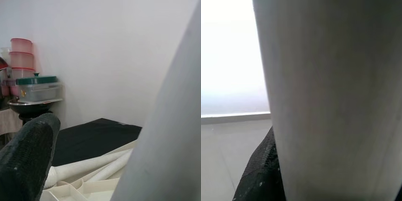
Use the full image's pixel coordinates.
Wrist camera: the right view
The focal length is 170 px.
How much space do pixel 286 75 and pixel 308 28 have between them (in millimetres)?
15

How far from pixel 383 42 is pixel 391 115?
0.021m

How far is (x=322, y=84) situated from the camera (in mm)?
48

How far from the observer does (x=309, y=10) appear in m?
0.041

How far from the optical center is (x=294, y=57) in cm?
4.7

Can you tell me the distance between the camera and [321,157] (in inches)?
2.25

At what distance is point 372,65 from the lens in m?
0.042

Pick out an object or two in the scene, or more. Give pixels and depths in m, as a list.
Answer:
- leg (345, 83): 0.046 m

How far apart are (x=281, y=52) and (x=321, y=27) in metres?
0.013

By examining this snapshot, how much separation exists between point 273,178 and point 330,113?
0.104ft

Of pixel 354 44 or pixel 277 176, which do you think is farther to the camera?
pixel 277 176

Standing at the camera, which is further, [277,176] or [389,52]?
[277,176]

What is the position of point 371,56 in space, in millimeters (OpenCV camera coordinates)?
(18, -11, 42)

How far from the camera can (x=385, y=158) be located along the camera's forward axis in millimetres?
55

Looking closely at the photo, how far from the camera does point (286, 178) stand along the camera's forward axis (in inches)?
2.42

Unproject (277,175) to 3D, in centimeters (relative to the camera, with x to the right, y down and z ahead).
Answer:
(-0.9, 2.7, 6.2)

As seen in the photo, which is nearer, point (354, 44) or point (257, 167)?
point (354, 44)

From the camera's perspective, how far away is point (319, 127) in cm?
5.3
